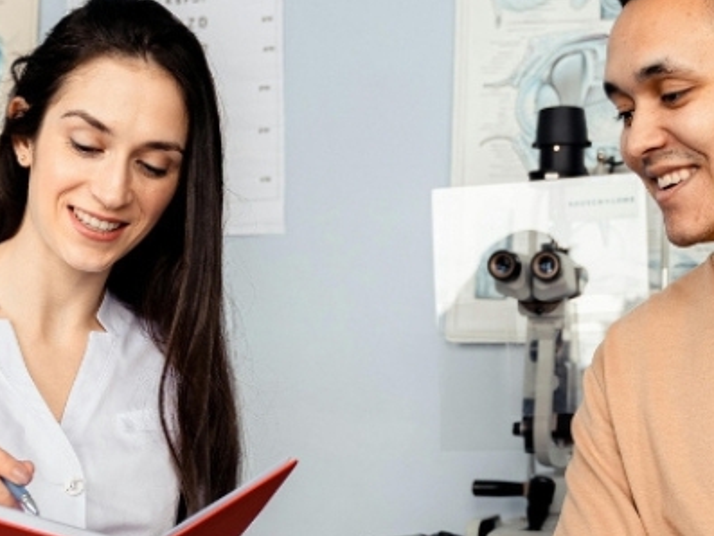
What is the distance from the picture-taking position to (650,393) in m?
1.54

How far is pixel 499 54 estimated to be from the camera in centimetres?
264

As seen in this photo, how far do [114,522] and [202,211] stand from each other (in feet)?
1.32

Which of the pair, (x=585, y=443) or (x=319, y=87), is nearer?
(x=585, y=443)

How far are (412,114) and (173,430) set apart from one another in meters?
1.18

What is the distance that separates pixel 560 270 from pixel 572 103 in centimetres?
52

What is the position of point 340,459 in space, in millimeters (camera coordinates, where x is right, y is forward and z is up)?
(-32, 2745, -378)

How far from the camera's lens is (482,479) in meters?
2.58

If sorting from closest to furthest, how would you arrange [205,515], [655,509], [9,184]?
1. [205,515]
2. [655,509]
3. [9,184]

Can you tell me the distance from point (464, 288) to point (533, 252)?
0.26 metres

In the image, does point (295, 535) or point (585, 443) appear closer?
point (585, 443)

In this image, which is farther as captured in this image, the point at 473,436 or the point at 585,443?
the point at 473,436

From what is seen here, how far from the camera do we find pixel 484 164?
2.63m

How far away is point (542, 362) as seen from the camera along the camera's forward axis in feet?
7.41

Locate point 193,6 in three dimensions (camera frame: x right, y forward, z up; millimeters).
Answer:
(-334, 2912, 536)

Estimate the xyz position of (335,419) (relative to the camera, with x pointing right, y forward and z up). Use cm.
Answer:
(-4, 275, -30)

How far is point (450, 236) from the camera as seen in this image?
104 inches

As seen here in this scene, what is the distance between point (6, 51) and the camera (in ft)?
10.1

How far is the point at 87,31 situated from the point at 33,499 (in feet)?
1.85

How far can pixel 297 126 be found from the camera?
2807 mm

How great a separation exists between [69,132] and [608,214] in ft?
3.53

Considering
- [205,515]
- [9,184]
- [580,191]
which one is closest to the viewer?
[205,515]

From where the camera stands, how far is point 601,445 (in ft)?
5.11
